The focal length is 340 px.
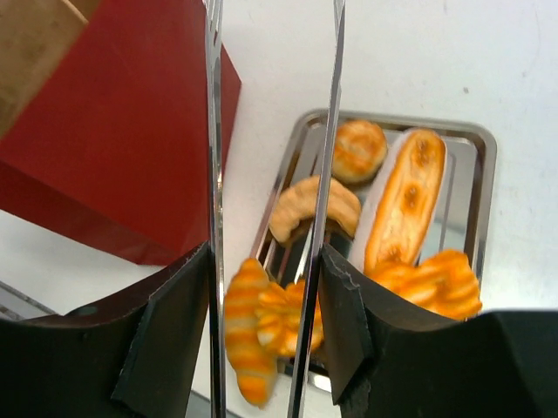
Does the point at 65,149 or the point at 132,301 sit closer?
the point at 132,301

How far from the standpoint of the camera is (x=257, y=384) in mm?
344

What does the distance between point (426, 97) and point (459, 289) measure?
27.7cm

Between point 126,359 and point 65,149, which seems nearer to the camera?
point 126,359

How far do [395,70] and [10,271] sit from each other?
26.60 inches

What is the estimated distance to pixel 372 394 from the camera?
6.9 centimetres

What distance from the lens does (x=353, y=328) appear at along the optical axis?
78 mm

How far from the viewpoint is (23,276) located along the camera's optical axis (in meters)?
0.53

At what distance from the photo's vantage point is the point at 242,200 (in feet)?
1.57

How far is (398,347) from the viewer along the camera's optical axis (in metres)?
0.05

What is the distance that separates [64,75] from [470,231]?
418 mm

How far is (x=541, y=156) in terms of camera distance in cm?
39.9

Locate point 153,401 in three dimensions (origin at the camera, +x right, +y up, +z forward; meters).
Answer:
(-0.030, -0.045, 0.082)

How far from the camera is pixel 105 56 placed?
0.28 meters

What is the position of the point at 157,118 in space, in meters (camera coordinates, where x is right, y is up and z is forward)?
(-0.122, 0.095, 0.340)

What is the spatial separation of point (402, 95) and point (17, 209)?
1.547 ft

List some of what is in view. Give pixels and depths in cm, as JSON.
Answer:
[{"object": "round roll", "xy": [359, 148], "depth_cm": 41.1}, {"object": "bag", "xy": [132, 131], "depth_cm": 31.3}, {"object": "long loaf", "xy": [405, 196], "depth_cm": 36.5}, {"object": "croissant", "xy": [305, 205], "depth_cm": 41.4}, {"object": "tray", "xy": [484, 174], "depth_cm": 40.2}]

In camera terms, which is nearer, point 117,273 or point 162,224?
point 162,224
